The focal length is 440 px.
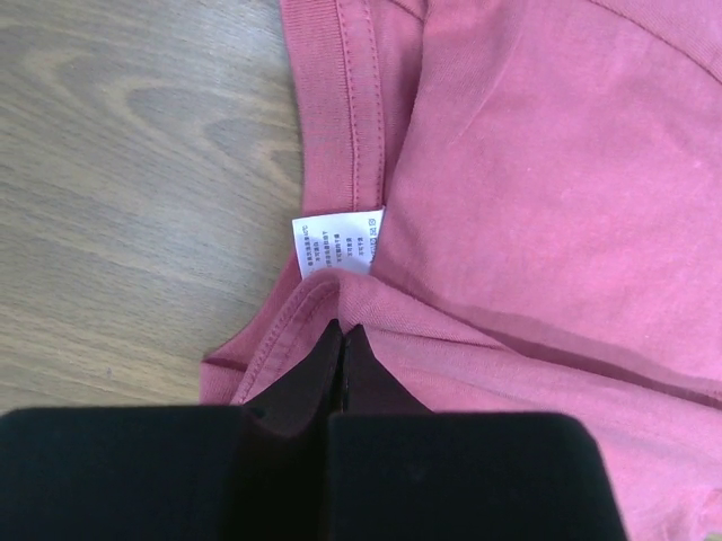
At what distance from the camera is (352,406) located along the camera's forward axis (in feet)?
0.26

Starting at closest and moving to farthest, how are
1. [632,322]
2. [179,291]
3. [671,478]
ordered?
[179,291]
[632,322]
[671,478]

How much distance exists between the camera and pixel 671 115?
163 millimetres

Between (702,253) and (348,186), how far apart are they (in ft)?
0.50

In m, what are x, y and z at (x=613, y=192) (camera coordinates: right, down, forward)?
(0.097, -0.033, 0.170)

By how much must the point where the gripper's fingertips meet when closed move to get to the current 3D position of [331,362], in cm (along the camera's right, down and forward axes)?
(-0.2, 0.2, -4.3)

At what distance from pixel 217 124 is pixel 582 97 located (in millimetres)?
130

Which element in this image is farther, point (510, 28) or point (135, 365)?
point (135, 365)

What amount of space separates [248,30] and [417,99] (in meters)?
0.06

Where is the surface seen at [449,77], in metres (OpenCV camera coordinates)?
(0.029, -0.067, 0.148)

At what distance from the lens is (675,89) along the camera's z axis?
0.16m

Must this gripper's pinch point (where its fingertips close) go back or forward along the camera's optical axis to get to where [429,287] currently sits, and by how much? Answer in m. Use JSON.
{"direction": "forward", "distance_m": 0.025}

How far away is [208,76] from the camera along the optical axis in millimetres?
144

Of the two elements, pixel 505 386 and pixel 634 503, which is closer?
pixel 505 386

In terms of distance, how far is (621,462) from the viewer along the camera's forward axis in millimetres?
205

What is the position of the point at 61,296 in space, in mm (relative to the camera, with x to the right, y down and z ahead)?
(-114, 8, 165)

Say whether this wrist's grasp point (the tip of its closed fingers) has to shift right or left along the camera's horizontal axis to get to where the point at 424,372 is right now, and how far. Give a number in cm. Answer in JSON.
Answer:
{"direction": "right", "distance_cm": 3.0}

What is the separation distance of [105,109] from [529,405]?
0.20m

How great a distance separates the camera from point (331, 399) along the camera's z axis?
8.3cm

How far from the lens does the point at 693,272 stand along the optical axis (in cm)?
18.7

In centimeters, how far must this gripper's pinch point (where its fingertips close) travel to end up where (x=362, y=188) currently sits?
5.1

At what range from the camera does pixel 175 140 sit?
150mm

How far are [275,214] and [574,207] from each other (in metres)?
0.12

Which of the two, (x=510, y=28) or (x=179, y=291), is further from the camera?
(x=179, y=291)

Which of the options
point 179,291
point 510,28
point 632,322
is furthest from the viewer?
point 632,322

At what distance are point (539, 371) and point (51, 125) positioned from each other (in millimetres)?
202

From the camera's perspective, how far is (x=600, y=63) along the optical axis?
0.505 ft
